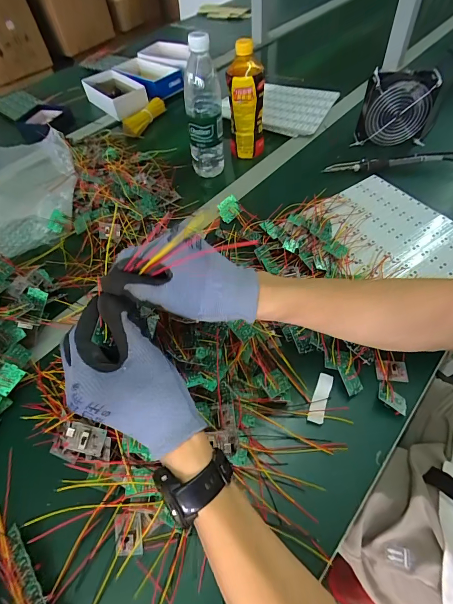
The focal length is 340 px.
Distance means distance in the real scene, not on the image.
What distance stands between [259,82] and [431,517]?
0.701 metres

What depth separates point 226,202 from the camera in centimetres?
59.3

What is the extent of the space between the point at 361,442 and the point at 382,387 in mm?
66

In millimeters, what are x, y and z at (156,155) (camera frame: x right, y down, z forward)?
(-150, -315, 734)

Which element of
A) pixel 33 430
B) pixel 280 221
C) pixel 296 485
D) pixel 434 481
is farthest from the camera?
pixel 280 221

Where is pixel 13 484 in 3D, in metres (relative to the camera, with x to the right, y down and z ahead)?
(-0.227, 0.196, 0.364)

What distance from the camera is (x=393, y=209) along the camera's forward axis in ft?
1.943

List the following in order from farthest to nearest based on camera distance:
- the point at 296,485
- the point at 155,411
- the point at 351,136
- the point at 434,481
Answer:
the point at 351,136 > the point at 434,481 > the point at 296,485 > the point at 155,411

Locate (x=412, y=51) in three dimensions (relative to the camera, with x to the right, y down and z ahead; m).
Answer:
(0.535, -0.722, 0.980)

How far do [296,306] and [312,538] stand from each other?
217 millimetres

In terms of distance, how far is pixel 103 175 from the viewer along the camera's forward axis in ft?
2.102

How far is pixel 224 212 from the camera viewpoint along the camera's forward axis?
1.937 ft

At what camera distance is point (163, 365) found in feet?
0.907

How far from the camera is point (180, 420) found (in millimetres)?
266

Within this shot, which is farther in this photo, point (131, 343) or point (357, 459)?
point (357, 459)

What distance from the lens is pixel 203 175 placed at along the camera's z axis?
2.263 feet

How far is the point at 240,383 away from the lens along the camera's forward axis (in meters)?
0.394

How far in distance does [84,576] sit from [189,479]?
167 mm

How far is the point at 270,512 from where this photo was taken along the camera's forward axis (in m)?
0.331

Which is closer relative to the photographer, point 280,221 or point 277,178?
point 280,221

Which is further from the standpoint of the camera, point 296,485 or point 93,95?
point 93,95

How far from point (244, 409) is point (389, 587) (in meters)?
0.317

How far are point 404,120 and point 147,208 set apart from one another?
532mm
